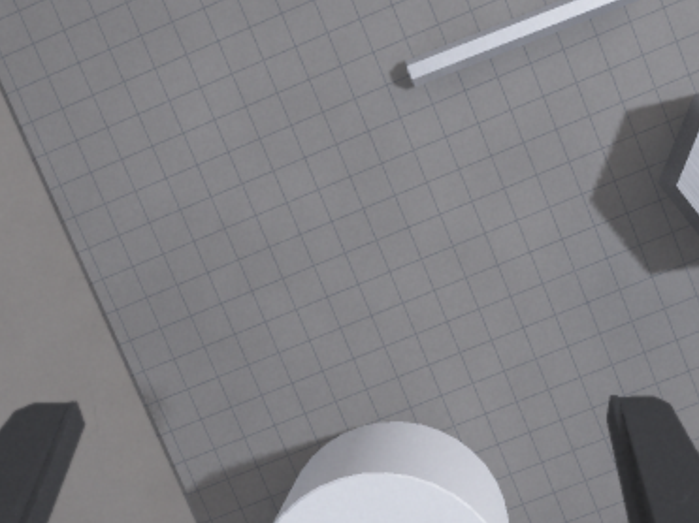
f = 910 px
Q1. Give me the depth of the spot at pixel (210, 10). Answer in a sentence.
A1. I'd estimate 22.0 centimetres.

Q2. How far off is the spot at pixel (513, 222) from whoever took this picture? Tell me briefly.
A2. Maybe 21.7 centimetres.

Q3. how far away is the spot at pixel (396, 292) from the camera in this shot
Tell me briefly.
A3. Depth: 22.2 centimetres.

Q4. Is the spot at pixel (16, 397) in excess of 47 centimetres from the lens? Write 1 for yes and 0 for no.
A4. 1

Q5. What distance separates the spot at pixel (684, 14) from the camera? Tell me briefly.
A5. 20.6 centimetres or so.

